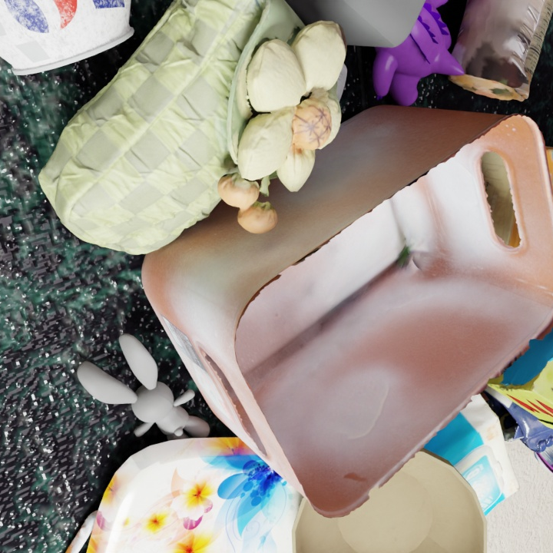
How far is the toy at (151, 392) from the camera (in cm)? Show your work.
Opposite edges: (119, 344), (210, 429)
True span ~ 8.6 cm
Span in pixels = sqrt((210 - 119)**2 + (429 - 344)**2) = 125 px
Focal length ~ 700 px
Distance = focal length * true span / span in pixels = 700 * 8.6 / 125 = 48.2 cm
